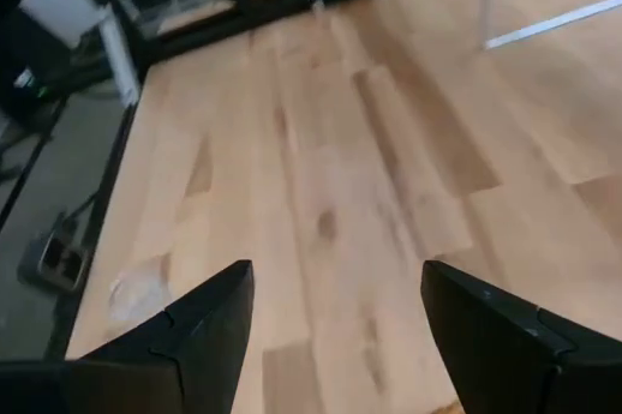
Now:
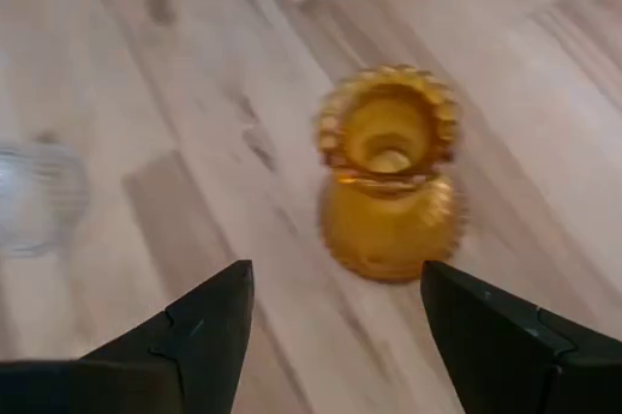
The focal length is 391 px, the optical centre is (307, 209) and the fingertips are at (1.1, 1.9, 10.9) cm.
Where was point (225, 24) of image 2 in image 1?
[370, 250]
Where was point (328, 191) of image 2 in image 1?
out of view
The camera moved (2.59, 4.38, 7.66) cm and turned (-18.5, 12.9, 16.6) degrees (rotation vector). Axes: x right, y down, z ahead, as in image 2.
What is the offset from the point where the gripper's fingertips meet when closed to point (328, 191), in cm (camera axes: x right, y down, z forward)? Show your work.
Match in image 1: out of view, so can't triangulate
Depth by eye ≈ 19.9 cm
Right of the camera = (x − centre x) × depth / focal length = (328 − 307) × 19.9 / 391 = 1.1 cm
Down from the camera = (y − centre y) × depth / focal length = (191 − 209) × 19.9 / 391 = -0.9 cm
Offset = (right, down, depth) − fingertips = (1.1, -0.9, 19.9) − (1.1, 1.9, 10.9) = (0.0, -2.8, 9.0) cm
If I closed now, would that point be between the fingertips? no
